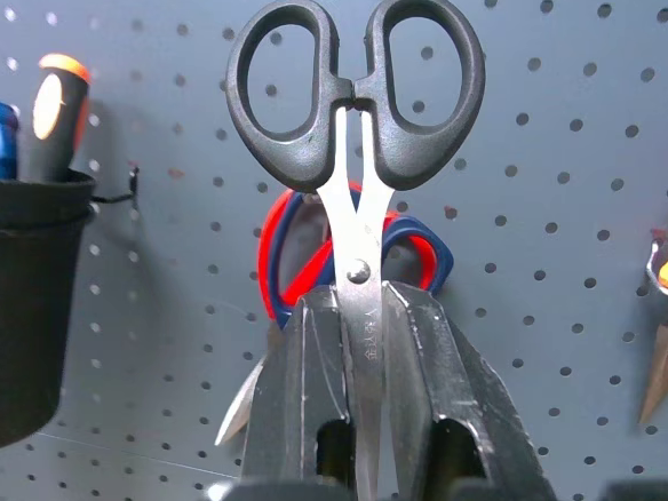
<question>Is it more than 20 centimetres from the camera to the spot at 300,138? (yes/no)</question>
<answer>No</answer>
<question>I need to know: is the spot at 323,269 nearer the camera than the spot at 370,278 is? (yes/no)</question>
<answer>No</answer>
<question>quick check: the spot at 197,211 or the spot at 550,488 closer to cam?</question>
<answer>spot at 550,488</answer>
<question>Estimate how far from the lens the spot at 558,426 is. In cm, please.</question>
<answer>24</answer>
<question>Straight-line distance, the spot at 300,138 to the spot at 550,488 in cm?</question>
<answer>9</answer>
